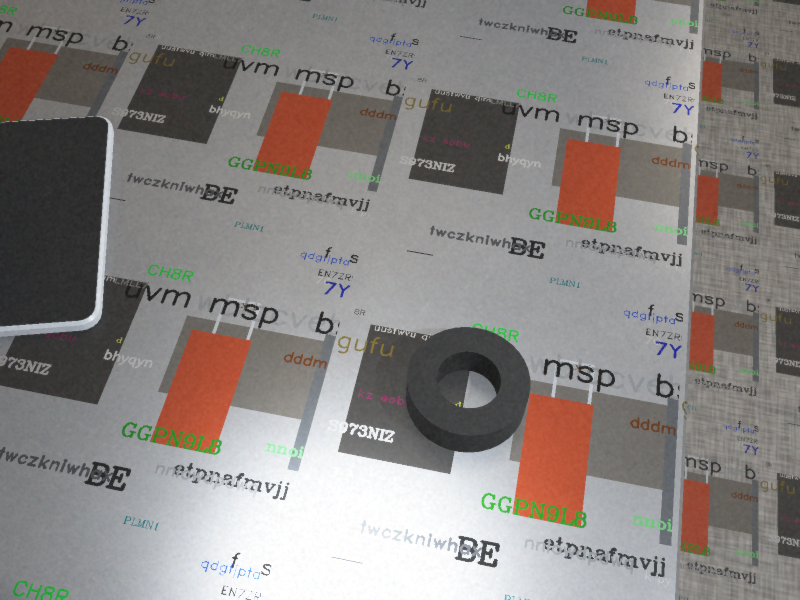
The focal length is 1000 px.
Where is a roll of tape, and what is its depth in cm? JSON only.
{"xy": [456, 419], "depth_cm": 48.2}
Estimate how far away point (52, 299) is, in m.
0.528
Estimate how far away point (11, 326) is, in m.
0.518
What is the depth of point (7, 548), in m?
0.461
